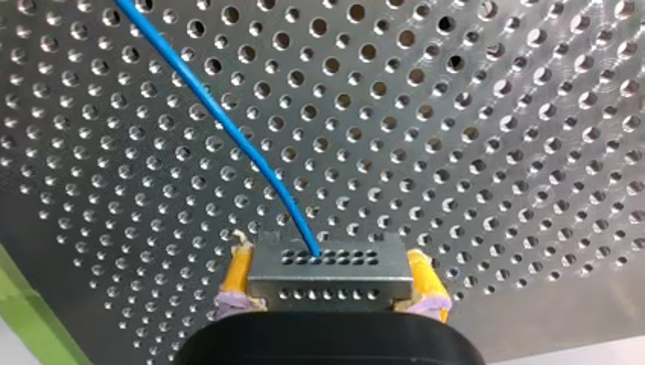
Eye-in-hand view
Would you say the perforated metal connector at (330, 266) lies more than 5 centimetres from where the camera is?
A. No
B. Yes
B
How much distance lies between the perforated metal connector at (330, 266) and the table at (493, 114), point to point?
A. 8 centimetres
B. 4 centimetres
C. 17 centimetres
D. 37 centimetres
C
between the spot at (581, 35) and the spot at (482, 165) which is further from camera
A. the spot at (581, 35)
B. the spot at (482, 165)
B
